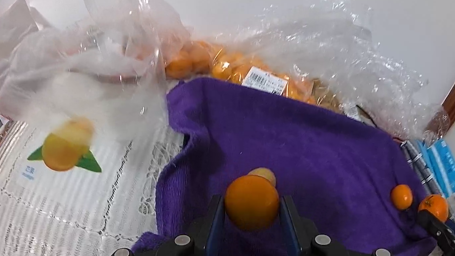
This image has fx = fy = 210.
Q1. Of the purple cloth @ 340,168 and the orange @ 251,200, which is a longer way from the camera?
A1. The purple cloth is deeper.

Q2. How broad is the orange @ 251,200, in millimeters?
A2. Around 31 millimeters across.

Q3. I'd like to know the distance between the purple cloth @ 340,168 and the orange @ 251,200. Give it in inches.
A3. Roughly 6.9 inches in a straight line.

